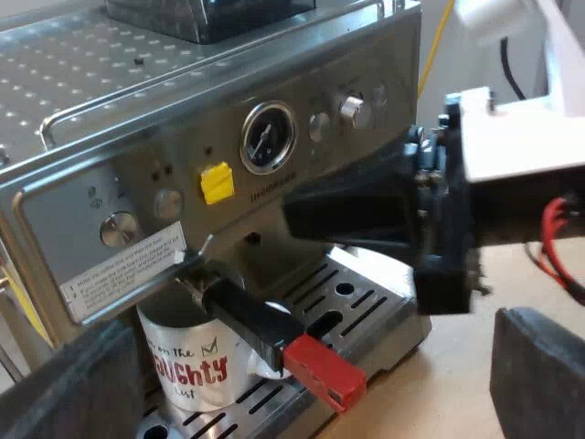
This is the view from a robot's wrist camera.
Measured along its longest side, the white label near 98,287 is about 6.9 cm.
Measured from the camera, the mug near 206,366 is 41.6 cm away.
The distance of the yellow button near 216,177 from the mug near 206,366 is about 17.0 cm.
